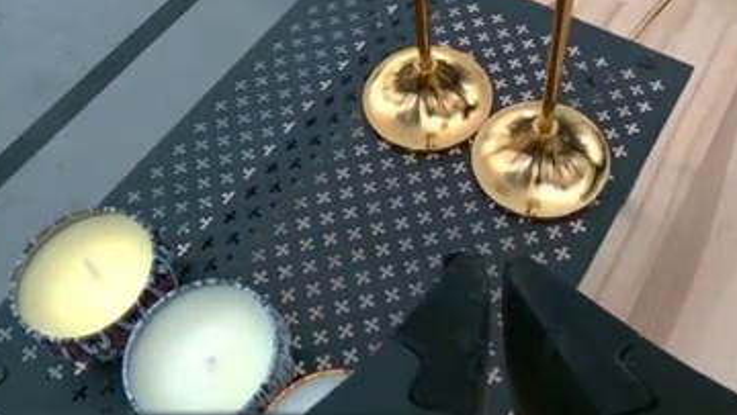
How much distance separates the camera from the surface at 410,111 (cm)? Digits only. 33.3
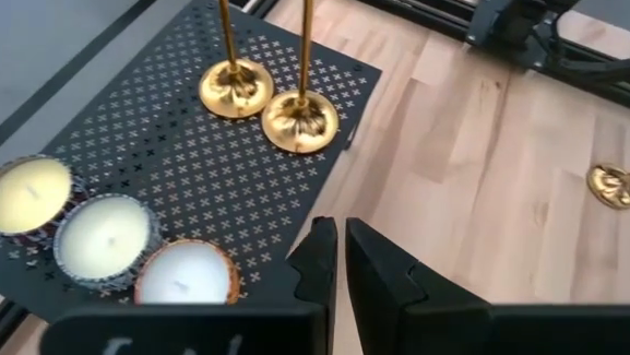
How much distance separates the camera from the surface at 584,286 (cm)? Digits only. 42.1
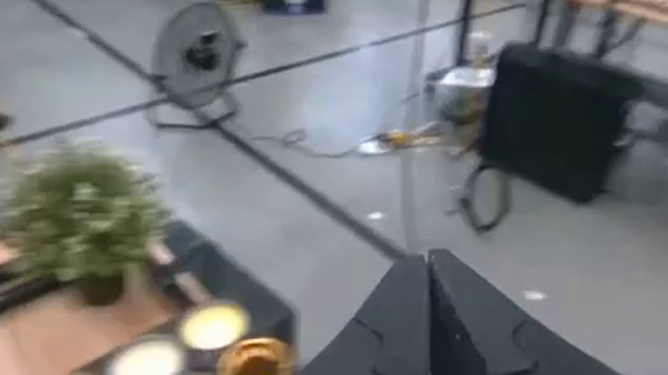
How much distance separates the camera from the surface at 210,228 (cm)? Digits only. 217.1
